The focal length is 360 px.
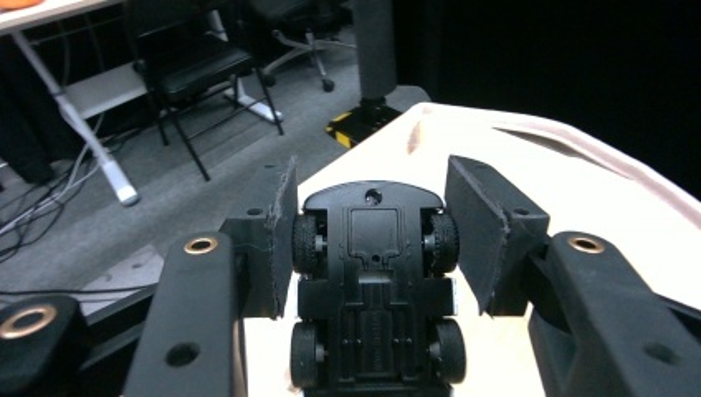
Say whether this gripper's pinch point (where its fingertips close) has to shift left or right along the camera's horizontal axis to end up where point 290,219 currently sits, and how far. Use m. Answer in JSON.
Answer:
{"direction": "left", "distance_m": 0.021}

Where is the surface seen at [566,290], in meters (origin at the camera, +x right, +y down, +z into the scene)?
(0.039, 0.017, 0.065)

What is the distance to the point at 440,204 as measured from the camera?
0.341ft

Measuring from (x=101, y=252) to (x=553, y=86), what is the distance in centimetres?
165.4

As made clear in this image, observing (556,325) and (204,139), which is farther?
(204,139)

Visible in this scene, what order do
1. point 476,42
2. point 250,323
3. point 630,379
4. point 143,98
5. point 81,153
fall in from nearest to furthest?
point 630,379, point 250,323, point 476,42, point 81,153, point 143,98

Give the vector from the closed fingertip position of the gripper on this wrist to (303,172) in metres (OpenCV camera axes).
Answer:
(-0.206, -0.105, 1.425)

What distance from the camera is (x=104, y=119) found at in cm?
180.7

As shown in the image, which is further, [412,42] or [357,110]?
[357,110]

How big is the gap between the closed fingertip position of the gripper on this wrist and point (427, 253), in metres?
0.027

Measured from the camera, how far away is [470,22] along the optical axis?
1196mm

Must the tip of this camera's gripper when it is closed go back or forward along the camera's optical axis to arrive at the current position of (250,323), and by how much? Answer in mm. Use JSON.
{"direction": "forward", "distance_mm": 251}

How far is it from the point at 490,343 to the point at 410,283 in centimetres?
27.2

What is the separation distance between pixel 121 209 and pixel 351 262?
1698mm

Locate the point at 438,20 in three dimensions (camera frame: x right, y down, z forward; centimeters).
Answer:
(32.0, -64.5, 129.5)

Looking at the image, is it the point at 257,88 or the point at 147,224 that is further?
the point at 257,88

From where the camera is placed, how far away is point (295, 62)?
2.292 metres

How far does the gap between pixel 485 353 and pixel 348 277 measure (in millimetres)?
275

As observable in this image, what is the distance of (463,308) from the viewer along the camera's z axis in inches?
13.66

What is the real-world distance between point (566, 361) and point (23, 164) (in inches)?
86.05

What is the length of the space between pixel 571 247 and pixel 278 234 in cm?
6.3

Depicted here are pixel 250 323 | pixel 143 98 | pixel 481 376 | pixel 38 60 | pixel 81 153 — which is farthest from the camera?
pixel 143 98

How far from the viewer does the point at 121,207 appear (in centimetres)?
150.2

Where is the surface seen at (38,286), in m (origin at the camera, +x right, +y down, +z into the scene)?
(-1.106, 0.314, 1.263)

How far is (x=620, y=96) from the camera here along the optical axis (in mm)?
920

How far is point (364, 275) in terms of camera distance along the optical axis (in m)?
0.097

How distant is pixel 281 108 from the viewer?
75.35 inches
